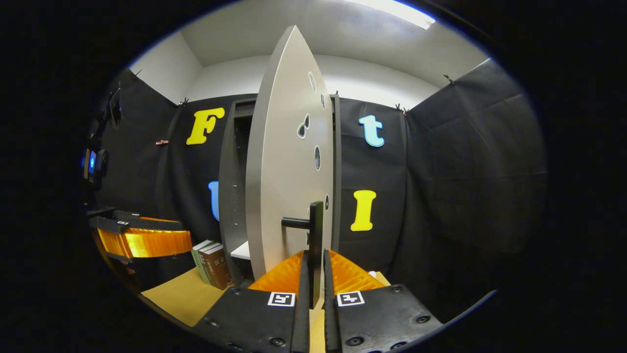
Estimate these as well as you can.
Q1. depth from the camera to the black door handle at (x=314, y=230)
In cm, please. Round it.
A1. Depth: 13 centimeters.

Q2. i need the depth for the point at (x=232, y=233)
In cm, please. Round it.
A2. Estimated at 48 centimeters.

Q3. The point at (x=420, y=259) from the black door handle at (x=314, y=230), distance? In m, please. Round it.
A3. ~1.10 meters

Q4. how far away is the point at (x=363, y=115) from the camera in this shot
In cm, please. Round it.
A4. 103 centimeters.

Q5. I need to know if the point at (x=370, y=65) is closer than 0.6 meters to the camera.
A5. No.

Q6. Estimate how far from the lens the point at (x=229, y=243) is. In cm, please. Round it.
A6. 47 centimeters from the camera.

